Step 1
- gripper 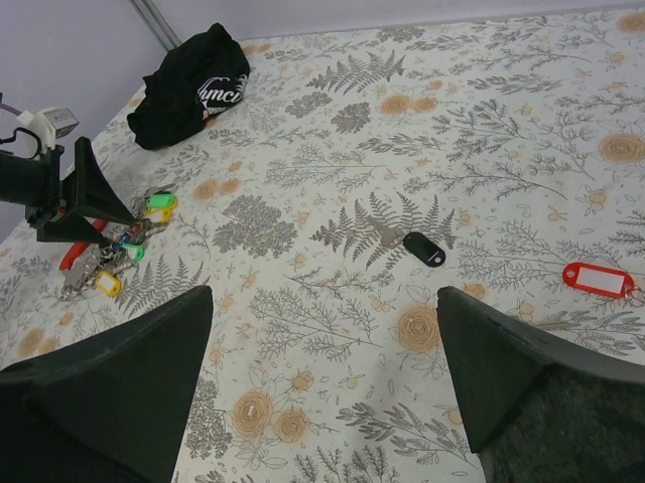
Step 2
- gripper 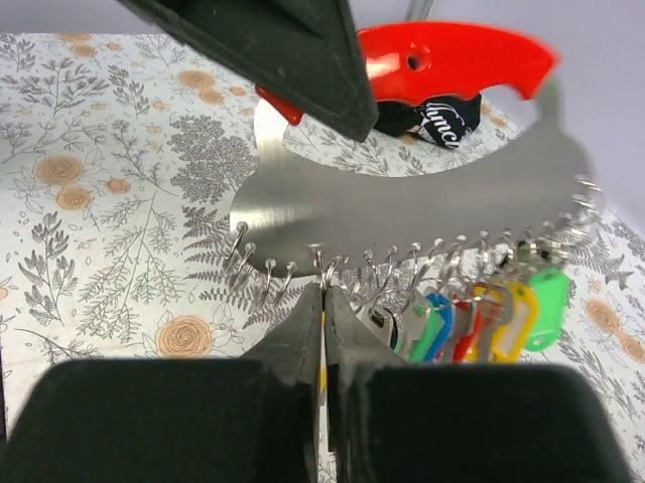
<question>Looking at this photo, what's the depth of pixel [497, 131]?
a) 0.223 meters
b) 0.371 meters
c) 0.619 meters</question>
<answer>c) 0.619 meters</answer>
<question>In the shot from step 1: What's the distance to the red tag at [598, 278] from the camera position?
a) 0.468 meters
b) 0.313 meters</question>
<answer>b) 0.313 meters</answer>
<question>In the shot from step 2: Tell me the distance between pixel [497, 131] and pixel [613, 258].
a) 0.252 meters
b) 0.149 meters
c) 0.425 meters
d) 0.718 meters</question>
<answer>a) 0.252 meters</answer>
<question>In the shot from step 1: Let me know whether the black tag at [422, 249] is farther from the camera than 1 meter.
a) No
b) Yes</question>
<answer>a) No</answer>
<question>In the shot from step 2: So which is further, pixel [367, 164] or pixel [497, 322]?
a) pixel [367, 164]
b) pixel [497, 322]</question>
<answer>a) pixel [367, 164]</answer>
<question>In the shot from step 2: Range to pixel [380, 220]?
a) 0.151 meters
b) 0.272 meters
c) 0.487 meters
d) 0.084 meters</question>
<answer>a) 0.151 meters</answer>
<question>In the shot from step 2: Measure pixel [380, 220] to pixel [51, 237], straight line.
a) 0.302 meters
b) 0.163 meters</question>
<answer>a) 0.302 meters</answer>
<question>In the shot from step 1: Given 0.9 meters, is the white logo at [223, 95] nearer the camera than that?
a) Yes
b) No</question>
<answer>a) Yes</answer>
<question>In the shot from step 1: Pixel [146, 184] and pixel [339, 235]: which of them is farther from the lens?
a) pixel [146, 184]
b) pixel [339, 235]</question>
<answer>a) pixel [146, 184]</answer>
